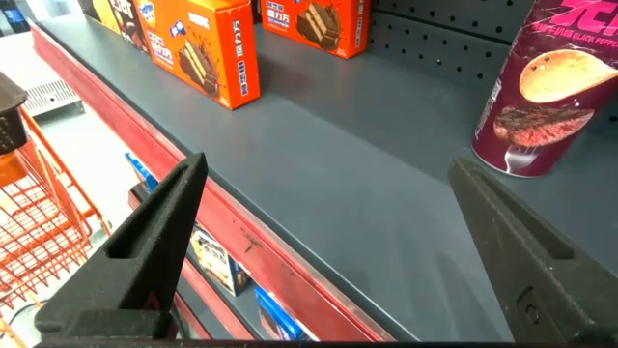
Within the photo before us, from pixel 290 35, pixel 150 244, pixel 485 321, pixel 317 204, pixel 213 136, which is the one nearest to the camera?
pixel 150 244

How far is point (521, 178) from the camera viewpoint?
11.50 inches

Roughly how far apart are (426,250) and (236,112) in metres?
0.242

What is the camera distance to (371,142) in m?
0.322

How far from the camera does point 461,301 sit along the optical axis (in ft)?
0.686

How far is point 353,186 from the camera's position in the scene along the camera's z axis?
11.02 inches

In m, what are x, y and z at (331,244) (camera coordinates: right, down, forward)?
(0.019, 0.053, 0.238)

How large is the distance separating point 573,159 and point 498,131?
9.9 centimetres

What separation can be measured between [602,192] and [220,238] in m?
0.349

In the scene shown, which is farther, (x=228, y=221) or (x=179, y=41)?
(x=179, y=41)

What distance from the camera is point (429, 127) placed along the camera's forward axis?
0.341 m

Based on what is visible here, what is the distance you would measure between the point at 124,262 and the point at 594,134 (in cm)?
44.4

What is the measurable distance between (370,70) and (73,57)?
427 millimetres

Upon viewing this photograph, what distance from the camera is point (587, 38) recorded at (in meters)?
0.215

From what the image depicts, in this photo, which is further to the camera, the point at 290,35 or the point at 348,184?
the point at 290,35

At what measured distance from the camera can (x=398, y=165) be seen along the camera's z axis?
29.8 cm

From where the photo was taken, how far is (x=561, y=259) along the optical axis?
0.259 ft

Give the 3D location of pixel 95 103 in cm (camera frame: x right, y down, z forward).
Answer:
(-29.4, -9.7, 44.5)

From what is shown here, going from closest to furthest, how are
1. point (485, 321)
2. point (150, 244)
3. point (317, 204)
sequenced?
point (150, 244), point (485, 321), point (317, 204)

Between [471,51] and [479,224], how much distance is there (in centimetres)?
35.3

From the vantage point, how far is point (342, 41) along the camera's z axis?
44.9 centimetres

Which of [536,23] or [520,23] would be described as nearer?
[536,23]

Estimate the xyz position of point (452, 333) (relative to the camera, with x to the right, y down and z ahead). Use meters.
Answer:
(0.089, 0.097, 0.193)
